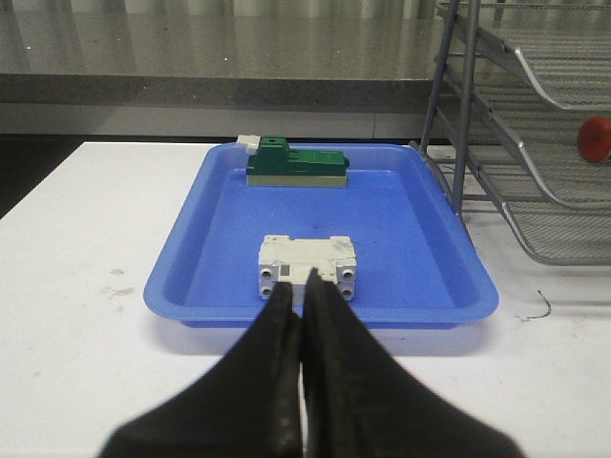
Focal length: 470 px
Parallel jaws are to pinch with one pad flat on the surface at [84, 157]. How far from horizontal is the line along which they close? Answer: 90 degrees
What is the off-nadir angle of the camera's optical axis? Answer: 58 degrees
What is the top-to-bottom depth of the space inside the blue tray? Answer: 2.9 centimetres
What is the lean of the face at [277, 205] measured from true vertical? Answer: 89 degrees
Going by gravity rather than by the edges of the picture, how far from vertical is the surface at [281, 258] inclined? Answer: 89 degrees
